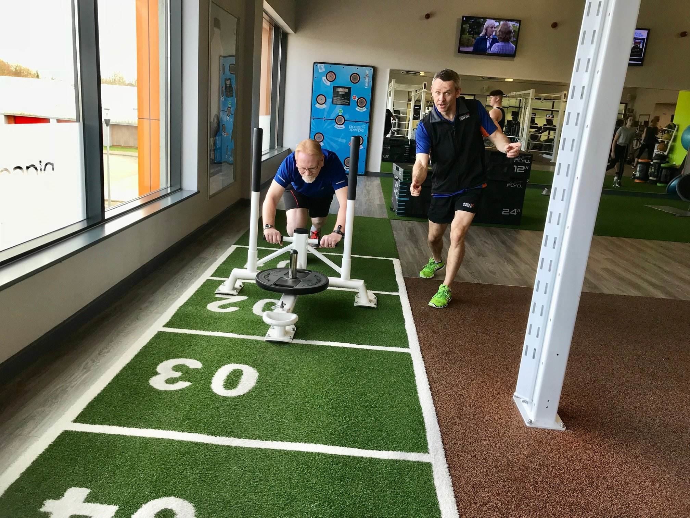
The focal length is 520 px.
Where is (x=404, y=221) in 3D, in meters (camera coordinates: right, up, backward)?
(0.73, 0.46, -6.41)

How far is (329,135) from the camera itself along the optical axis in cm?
1045

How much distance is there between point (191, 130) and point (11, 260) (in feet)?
8.22

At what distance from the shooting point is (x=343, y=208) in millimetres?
3352

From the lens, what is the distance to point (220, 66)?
5.16 meters

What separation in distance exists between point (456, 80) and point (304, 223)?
1.66 m

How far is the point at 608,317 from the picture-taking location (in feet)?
11.8

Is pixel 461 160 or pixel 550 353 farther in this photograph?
pixel 461 160

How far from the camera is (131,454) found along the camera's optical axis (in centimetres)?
183

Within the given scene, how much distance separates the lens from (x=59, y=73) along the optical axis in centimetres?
288

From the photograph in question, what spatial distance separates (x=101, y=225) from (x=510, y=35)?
8.91 meters

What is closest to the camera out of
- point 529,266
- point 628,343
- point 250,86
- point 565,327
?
point 565,327

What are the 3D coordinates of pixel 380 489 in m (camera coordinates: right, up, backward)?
(0.12, -0.77, -1.76)

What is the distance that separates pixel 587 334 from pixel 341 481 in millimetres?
2161

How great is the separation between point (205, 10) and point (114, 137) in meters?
1.70

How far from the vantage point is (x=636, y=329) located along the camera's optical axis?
3420 mm

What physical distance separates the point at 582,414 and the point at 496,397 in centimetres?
38

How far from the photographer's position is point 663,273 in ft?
15.9

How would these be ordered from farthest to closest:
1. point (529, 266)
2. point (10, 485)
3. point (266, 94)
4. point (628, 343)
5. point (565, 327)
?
point (266, 94) > point (529, 266) > point (628, 343) > point (565, 327) > point (10, 485)

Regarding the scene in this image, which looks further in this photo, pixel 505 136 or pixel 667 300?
pixel 667 300

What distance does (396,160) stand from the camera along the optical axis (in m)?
10.6

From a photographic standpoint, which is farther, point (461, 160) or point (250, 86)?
point (250, 86)

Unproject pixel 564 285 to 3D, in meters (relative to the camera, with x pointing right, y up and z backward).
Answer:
(0.86, -0.11, -2.06)
